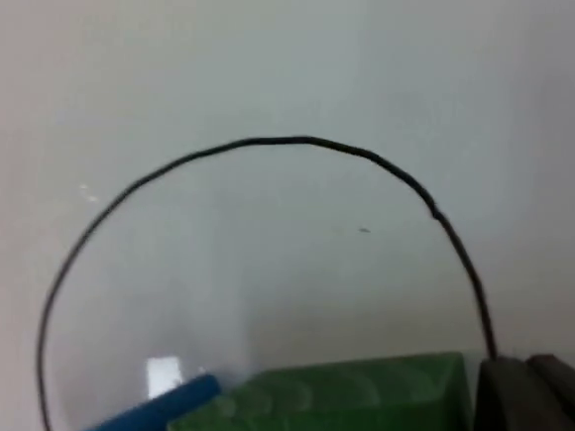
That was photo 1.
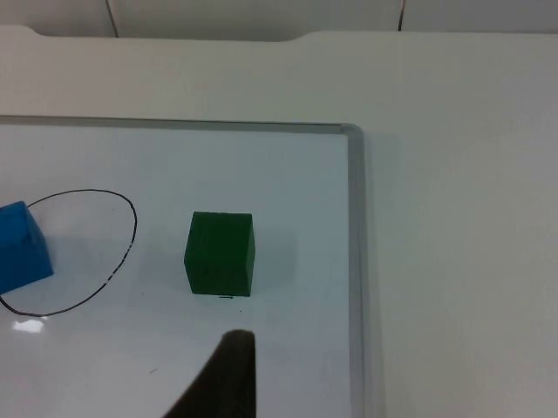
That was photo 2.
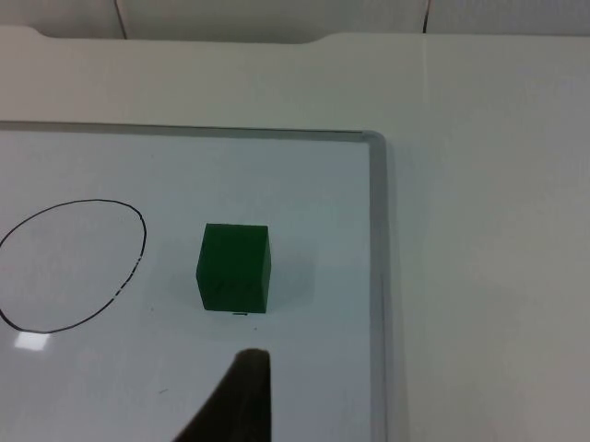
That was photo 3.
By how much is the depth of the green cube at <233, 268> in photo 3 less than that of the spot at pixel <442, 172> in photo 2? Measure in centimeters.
12.6
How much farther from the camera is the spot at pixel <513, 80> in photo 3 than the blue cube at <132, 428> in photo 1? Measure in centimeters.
50.7
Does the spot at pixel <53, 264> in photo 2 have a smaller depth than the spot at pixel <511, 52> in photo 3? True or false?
true
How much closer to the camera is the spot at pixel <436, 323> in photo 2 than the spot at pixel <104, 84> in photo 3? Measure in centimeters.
23.3
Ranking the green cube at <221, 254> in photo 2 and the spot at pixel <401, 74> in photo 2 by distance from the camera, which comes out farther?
spot at pixel <401, 74> in photo 2
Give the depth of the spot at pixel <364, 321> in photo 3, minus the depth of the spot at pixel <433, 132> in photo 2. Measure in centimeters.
-13.9
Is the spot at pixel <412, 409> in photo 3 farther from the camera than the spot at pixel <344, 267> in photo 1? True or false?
true
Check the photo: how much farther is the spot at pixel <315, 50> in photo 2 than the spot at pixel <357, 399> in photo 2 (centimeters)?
30.2
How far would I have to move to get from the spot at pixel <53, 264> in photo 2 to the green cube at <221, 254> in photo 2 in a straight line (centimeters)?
16.4
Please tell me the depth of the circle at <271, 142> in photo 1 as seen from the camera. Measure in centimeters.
15.5
